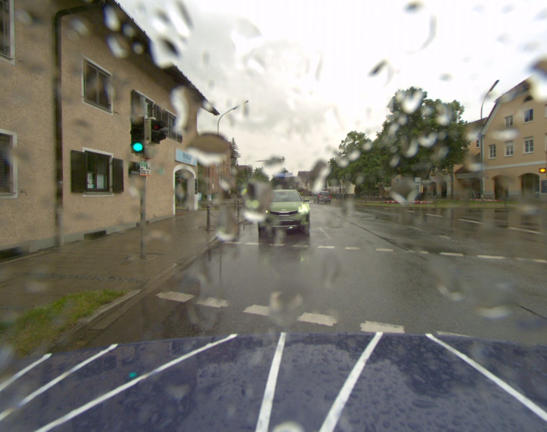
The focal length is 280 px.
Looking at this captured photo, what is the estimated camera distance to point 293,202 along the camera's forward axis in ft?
37.6

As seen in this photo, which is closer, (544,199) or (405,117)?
(544,199)

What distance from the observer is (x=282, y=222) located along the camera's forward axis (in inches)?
361

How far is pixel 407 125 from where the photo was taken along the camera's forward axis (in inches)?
1227

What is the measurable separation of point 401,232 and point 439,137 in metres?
25.1

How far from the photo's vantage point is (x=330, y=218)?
1527 cm

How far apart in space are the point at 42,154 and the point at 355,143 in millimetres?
59224

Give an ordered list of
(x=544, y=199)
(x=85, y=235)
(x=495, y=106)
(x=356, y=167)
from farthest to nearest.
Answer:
(x=356, y=167) > (x=495, y=106) > (x=544, y=199) > (x=85, y=235)

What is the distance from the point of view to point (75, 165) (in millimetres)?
7893

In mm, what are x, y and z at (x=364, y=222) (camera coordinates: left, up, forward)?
(-4302, -272, 13184)

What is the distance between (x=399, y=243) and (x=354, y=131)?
59.2m

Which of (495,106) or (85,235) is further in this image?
(495,106)

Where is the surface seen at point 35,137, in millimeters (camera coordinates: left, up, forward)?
(5541, 1843, 6716)

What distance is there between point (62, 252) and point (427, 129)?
33771 mm

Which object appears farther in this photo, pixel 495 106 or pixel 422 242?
pixel 495 106

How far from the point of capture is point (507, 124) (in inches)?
1160

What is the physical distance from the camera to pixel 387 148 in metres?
32.2

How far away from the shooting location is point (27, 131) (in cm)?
653

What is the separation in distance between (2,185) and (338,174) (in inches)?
2546

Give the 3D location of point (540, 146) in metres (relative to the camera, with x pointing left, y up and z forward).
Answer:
(-25.97, 6.68, 25.78)

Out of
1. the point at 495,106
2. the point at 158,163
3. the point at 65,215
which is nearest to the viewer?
the point at 65,215

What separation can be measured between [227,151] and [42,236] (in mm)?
61142

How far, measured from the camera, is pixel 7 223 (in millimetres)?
6239
